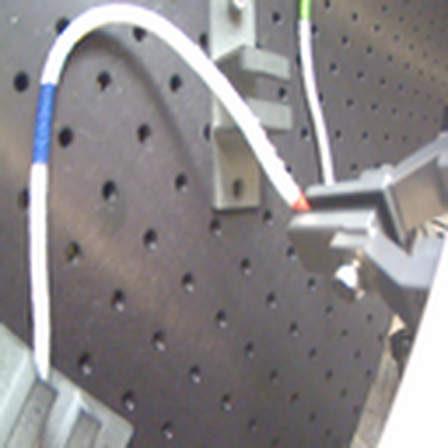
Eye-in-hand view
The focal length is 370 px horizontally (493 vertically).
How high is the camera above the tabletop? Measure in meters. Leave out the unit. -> 0.143
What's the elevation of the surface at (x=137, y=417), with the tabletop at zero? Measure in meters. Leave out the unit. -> 0.000
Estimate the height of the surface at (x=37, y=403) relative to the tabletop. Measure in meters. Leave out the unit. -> 0.027
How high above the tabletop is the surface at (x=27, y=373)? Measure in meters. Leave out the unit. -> 0.017
